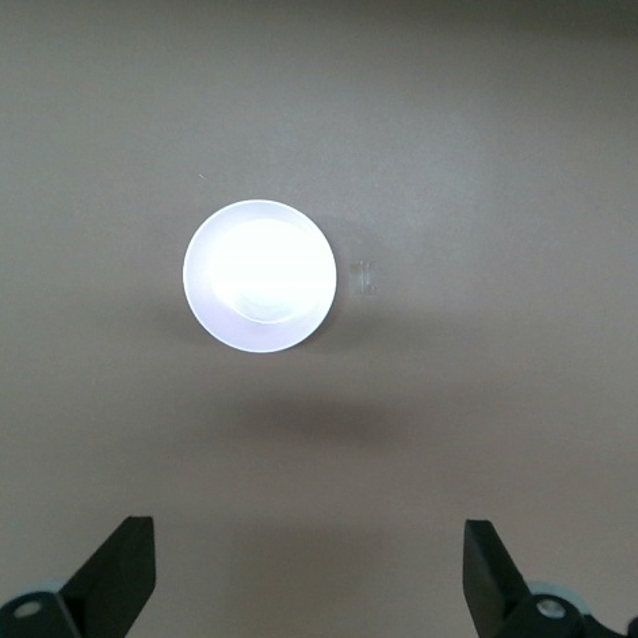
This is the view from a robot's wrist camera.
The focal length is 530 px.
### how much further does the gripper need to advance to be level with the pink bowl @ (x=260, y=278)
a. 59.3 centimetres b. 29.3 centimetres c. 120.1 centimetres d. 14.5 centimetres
b

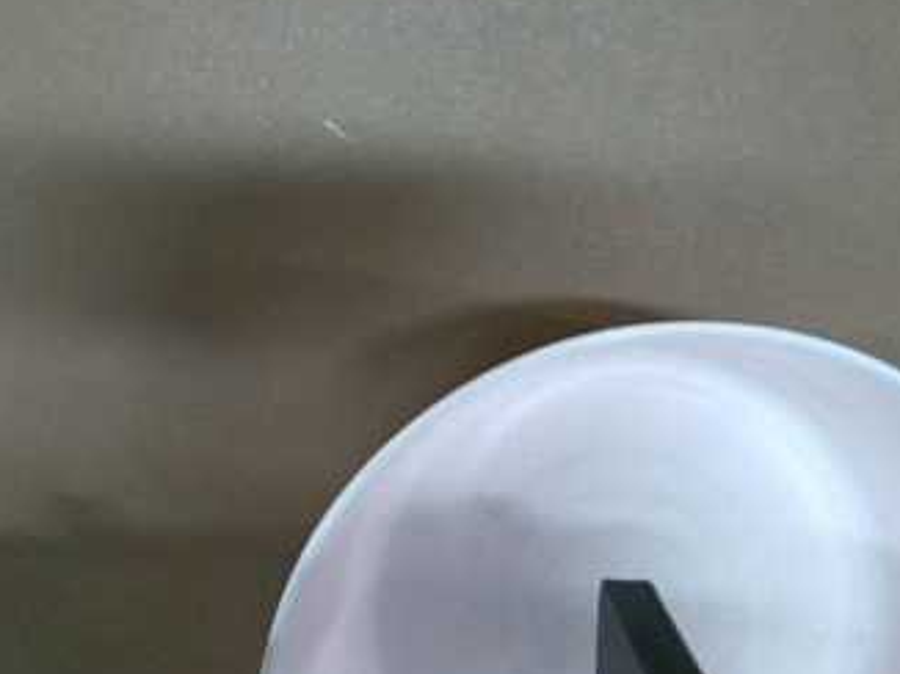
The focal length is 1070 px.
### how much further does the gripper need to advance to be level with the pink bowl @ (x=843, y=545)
2.2 centimetres.

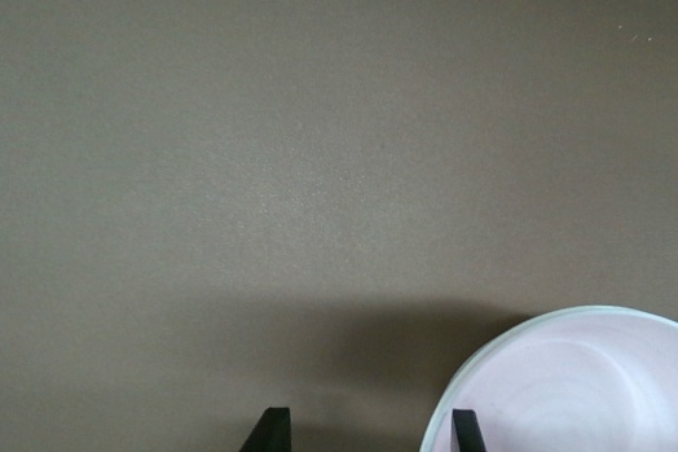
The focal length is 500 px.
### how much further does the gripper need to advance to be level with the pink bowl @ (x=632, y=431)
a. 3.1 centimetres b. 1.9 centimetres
a

